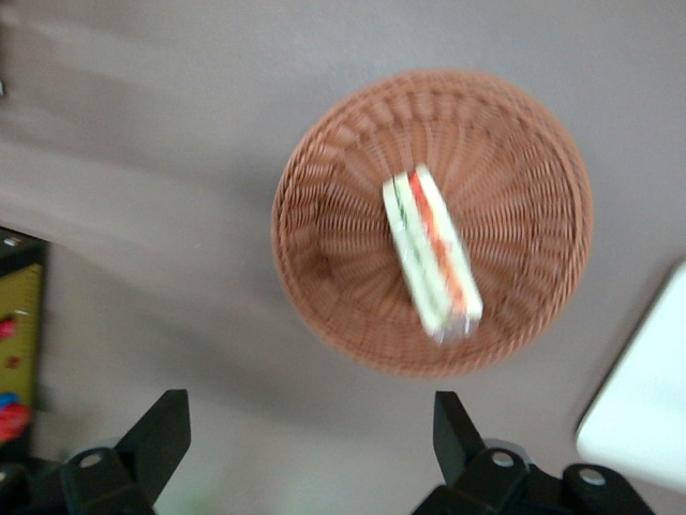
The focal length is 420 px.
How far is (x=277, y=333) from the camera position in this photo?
491 mm

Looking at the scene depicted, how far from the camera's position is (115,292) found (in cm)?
49.0

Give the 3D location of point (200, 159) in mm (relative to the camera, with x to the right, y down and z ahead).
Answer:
(-151, -108, 433)

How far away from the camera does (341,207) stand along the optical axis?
42.6 cm

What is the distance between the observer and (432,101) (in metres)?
0.368

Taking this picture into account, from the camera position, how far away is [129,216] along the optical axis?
18.08 inches

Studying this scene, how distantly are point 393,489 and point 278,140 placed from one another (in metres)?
0.465

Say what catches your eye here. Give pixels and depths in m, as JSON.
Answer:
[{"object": "sandwich", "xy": [432, 252], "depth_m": 0.352}, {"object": "tray", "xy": [644, 418], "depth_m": 0.488}, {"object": "basket", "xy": [311, 268], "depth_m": 0.434}]

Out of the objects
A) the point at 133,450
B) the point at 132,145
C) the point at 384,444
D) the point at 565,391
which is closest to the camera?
the point at 133,450

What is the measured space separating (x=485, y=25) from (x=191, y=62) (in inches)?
11.02

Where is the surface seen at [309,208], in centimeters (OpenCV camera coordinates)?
(-3.7, -5.5, 41.7)

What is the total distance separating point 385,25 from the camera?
38.1cm

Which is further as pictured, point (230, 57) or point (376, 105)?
point (230, 57)

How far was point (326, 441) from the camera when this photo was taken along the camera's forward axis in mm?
535

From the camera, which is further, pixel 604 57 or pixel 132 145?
pixel 132 145

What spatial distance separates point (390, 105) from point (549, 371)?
0.348 meters

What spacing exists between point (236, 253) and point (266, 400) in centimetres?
19.4

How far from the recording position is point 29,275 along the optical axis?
461 mm
